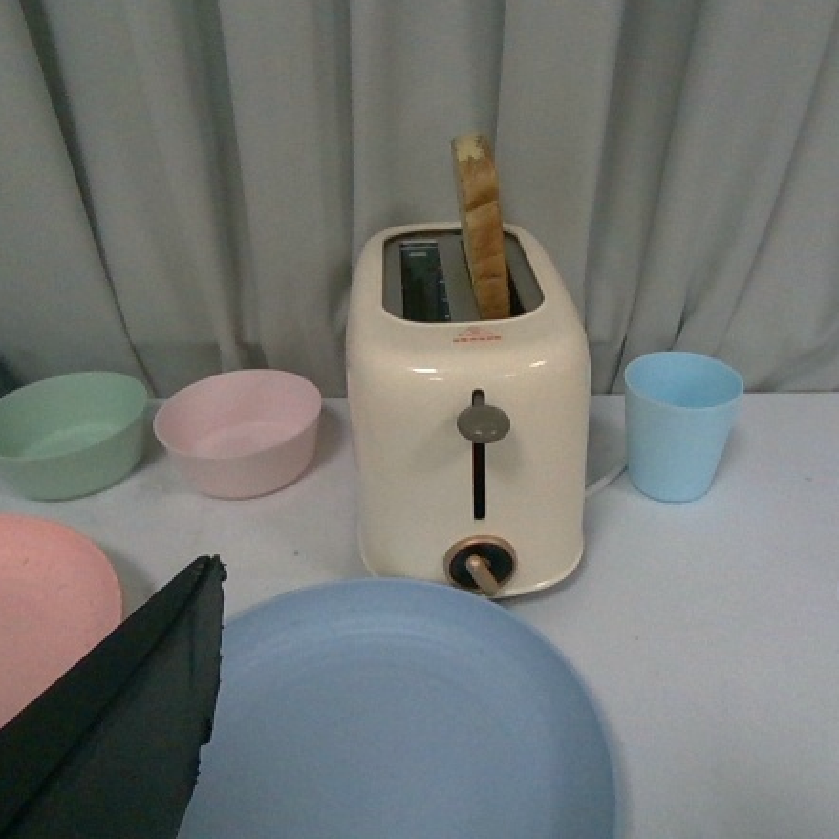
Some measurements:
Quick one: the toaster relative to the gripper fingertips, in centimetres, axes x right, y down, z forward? 0.4, -1.4, 25.2
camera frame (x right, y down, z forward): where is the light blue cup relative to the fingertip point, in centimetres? 13.6, 2.1, 39.5
